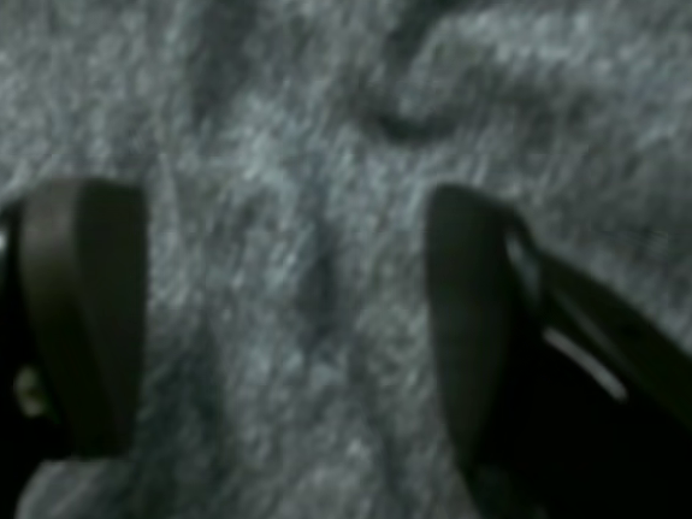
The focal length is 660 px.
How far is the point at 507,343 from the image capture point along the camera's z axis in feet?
0.259

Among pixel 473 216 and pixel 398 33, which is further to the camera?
pixel 398 33

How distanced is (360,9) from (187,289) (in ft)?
0.200

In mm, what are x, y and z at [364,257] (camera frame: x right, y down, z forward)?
(3, 0, 114)

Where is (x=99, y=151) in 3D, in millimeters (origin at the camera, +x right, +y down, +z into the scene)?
(-50, -22, 130)

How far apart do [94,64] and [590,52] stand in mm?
97

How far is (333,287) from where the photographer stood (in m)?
0.113

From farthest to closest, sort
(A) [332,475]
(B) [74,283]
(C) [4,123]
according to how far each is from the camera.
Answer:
(C) [4,123], (A) [332,475], (B) [74,283]

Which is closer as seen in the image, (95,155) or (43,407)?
(43,407)

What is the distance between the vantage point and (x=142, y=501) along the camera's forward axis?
10.8 centimetres

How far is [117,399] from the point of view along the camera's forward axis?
8.5 centimetres

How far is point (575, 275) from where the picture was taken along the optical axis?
0.082 metres

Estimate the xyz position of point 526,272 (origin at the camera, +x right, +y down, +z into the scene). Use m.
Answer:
(0.021, 0.002, 0.079)

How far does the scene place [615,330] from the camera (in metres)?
0.075

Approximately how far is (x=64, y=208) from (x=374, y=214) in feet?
0.182

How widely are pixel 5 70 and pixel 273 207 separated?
0.250 feet

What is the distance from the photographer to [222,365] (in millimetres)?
111

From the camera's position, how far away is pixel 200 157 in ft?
0.399

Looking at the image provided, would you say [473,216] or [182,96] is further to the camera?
[182,96]

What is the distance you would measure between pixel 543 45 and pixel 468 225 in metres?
0.048

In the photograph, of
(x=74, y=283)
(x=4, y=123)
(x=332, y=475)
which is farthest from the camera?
(x=4, y=123)

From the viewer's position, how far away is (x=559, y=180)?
4.41 inches

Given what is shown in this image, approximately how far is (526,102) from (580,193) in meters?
0.018
